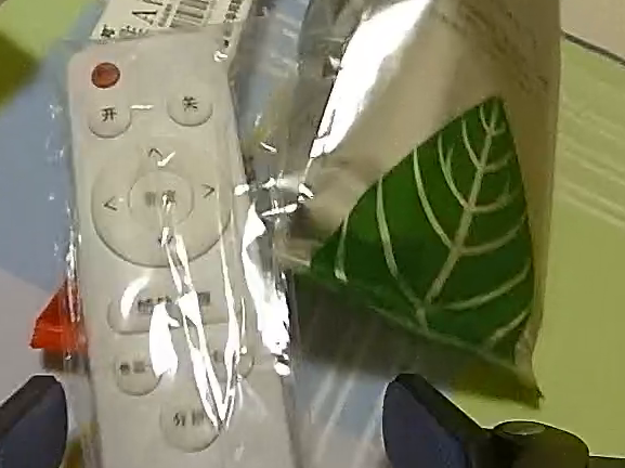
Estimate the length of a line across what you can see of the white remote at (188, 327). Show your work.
Physical span ≈ 2.9 cm
Edges: (86, 342), (257, 318)
Span in the image = sqrt((257 - 86)^2 + (342 - 318)^2) = 173 px
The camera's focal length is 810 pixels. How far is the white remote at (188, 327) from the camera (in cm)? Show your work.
Depth = focal length * physical span / span in the image = 810 * 2.9 / 173 = 13.6 cm
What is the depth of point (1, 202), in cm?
21.1
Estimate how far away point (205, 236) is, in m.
0.143
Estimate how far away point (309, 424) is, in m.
0.188
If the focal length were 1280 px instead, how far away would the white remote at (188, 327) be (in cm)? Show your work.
Depth = focal length * physical span / span in the image = 1280 * 2.9 / 173 = 21.5 cm
